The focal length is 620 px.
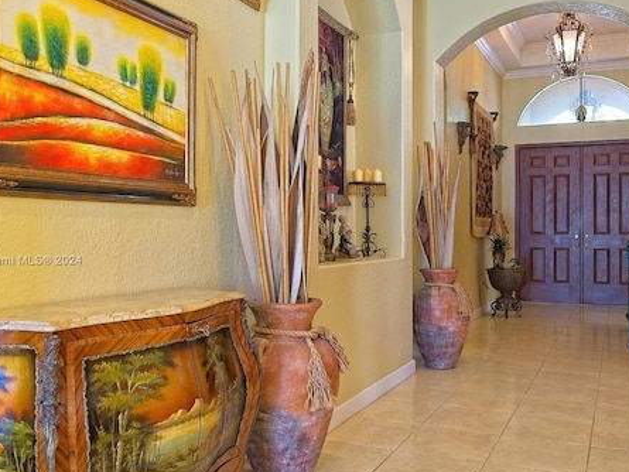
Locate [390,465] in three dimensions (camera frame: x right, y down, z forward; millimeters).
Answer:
(344, 1035, 2736)

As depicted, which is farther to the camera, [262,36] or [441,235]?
[441,235]

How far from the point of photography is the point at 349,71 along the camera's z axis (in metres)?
4.47

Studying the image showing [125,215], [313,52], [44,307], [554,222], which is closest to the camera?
[44,307]

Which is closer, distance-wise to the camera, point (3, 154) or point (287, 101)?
point (3, 154)

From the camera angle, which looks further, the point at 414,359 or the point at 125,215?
the point at 414,359

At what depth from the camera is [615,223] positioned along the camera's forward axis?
335 inches

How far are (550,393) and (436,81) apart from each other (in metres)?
2.80

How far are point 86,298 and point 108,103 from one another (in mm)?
654

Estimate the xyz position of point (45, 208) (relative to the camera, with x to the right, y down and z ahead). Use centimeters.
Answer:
(-82, -8, 195)

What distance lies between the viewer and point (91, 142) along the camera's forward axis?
2.08m

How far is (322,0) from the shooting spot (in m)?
4.17

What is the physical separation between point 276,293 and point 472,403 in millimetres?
1810

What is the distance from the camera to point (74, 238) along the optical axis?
6.68 feet

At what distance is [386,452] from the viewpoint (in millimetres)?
2905

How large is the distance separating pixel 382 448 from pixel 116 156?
183 centimetres

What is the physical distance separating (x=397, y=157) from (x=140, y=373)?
311 cm

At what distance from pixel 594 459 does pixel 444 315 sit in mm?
1988

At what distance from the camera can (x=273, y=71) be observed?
9.94 ft

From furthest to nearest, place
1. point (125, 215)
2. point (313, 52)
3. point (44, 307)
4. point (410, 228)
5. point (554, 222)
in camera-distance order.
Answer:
point (554, 222)
point (410, 228)
point (313, 52)
point (125, 215)
point (44, 307)

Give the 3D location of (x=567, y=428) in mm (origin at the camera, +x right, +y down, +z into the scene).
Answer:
(1356, 1034, 3205)

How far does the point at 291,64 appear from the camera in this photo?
300 cm

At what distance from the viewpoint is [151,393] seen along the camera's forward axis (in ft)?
5.40
